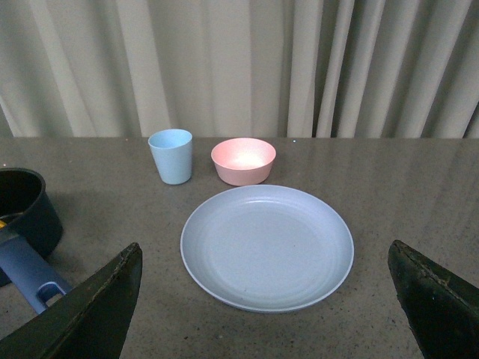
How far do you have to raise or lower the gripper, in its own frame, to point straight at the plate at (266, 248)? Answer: down by 21.1 cm
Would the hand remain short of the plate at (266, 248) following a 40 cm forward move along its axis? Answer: no
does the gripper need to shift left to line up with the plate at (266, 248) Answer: no
